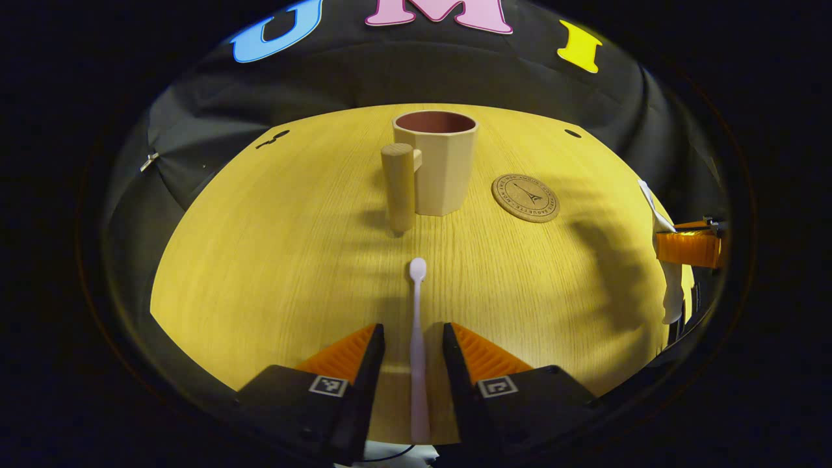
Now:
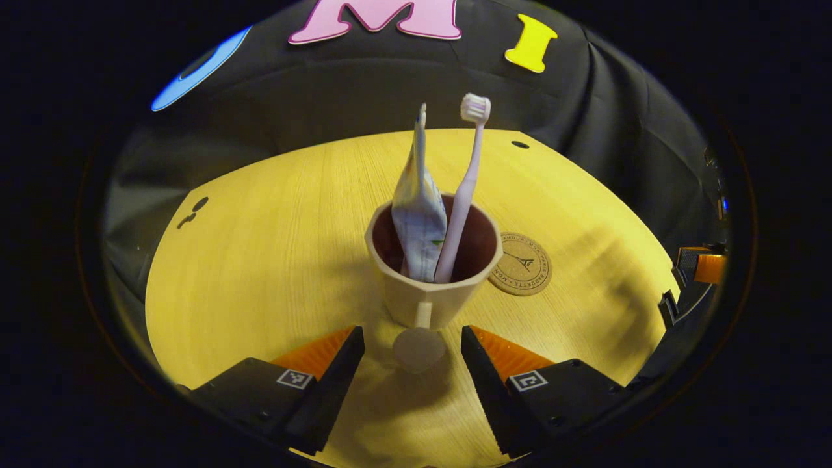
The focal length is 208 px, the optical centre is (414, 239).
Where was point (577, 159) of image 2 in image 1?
[631, 161]
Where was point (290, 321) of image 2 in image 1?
[325, 199]
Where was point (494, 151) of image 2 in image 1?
[544, 132]
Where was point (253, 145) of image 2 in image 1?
[336, 97]
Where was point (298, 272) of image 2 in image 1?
[348, 173]
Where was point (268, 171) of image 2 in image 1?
[345, 119]
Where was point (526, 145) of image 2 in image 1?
[578, 135]
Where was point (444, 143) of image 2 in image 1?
[498, 118]
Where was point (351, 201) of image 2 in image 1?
hidden
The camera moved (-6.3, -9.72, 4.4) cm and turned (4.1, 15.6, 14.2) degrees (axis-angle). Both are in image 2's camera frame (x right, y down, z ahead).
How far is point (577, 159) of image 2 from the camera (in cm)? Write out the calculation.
In image 1: (631, 161)
Lens distortion: too large to triangulate
Estimated depth ≈ 60.7 cm
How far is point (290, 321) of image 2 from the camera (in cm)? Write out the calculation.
In image 1: (325, 199)
Lens distortion: too large to triangulate
Estimated depth ≈ 16.5 cm
